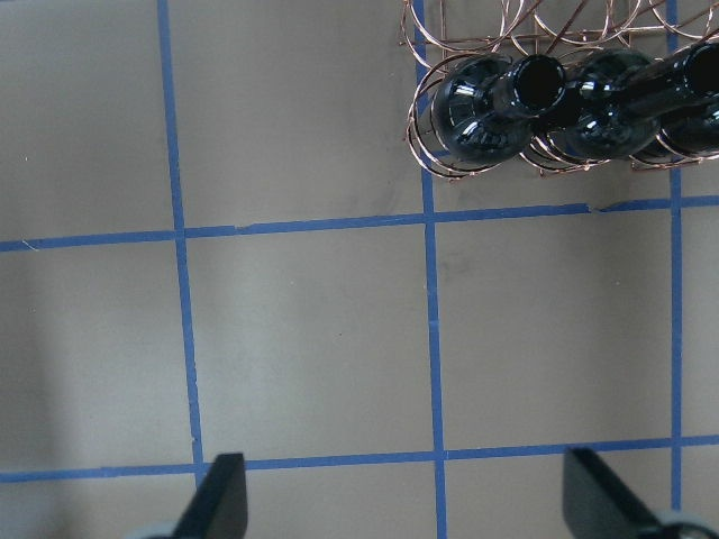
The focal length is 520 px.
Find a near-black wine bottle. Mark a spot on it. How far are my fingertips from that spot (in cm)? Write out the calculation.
Where the fingertips would meet: at (400, 457), depth ≈ 16.0 cm
Near-black wine bottle: at (483, 109), depth ≈ 31.8 cm
Ahead = object depth - fingertip depth = 31.8 - 16.0 = 15.8 cm
Right of the fingertips ≈ 6.2 cm
Down from the fingertips ≈ -15.5 cm
Straight-line distance = √(ahead² + right² + down²) = √(15.8² + 6.2² + (-15.5)²) = 23.0 cm
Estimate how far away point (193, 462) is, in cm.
53.7
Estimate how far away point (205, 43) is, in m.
0.499
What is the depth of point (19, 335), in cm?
53.0
